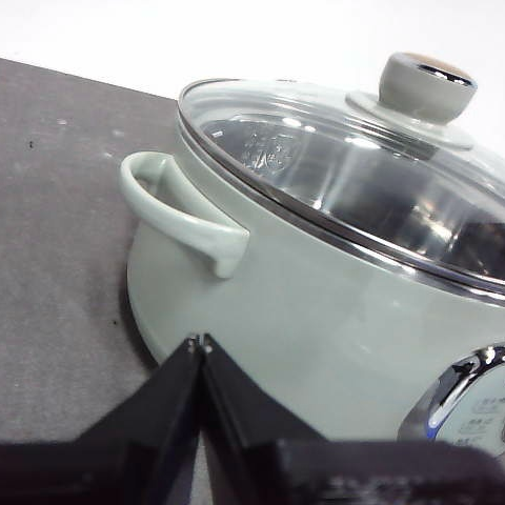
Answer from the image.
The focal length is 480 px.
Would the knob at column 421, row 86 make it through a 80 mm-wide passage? yes
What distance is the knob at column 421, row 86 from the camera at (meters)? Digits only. 0.233
